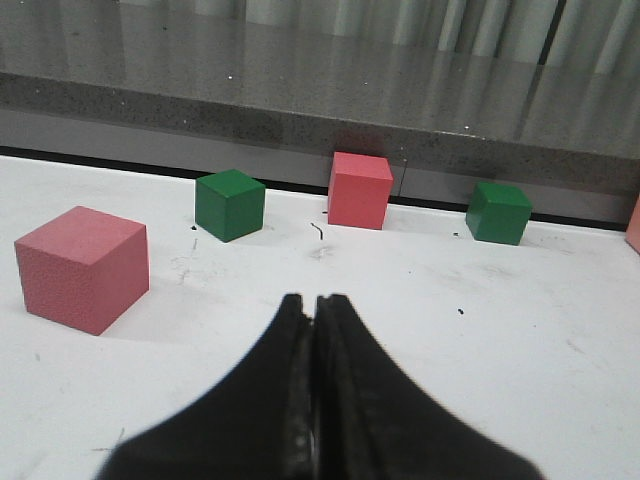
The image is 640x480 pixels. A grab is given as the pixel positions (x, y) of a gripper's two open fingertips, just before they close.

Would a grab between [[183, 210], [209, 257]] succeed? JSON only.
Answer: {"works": false, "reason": "finger_hits_object"}

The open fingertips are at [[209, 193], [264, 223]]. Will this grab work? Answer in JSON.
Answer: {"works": true}

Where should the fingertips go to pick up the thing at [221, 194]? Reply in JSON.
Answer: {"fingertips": [[189, 196], [252, 231]]}

